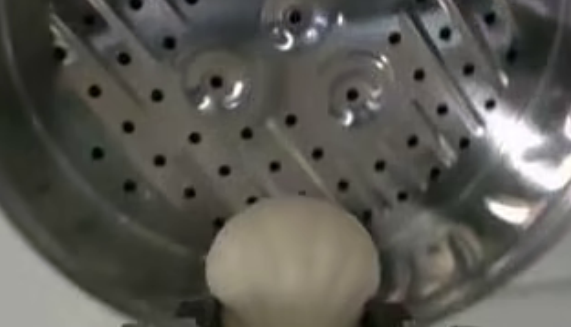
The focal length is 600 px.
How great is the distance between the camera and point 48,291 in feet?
1.648

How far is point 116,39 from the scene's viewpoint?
0.296 m

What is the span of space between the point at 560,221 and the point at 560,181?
0.064ft

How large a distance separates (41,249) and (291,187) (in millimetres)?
139

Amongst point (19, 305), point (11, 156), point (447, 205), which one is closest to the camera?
point (11, 156)

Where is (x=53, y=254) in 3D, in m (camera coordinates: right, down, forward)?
(-0.098, 0.039, 0.248)

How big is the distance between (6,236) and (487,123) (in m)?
0.379

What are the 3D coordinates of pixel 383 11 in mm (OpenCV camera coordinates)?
(49, -77, 306)

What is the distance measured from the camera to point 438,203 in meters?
0.339

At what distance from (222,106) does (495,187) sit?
0.150 m

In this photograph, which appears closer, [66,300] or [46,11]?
[46,11]

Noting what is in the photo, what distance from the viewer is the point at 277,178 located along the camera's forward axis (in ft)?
1.085

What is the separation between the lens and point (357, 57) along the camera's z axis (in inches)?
12.27

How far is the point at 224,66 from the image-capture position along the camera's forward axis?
0.306 m

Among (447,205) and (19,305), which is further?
(19,305)

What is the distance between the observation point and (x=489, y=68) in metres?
0.326

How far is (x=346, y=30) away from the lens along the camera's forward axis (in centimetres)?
30.6

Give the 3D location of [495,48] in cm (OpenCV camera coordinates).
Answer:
(11.1, -6.1, 32.3)

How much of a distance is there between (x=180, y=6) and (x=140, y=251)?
12.6cm

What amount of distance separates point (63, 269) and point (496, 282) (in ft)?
0.650

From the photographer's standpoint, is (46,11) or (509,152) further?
(509,152)

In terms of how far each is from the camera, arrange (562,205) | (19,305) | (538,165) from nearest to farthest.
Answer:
1. (562,205)
2. (538,165)
3. (19,305)

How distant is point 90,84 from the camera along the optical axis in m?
0.301
